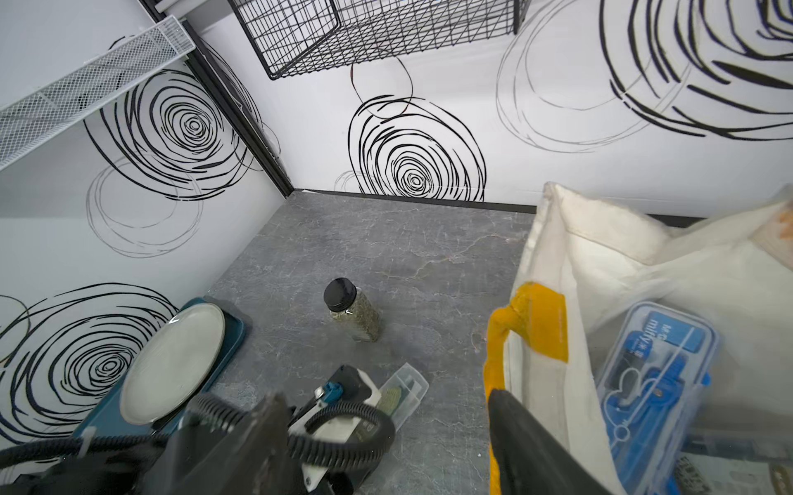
If the gripper were to line up with the basket at (337, 31), would it shift left or right?
Left.

How far ahead of the fingertips, along the gripper's axis, is the basket at (337, 31)?
15.5 inches.

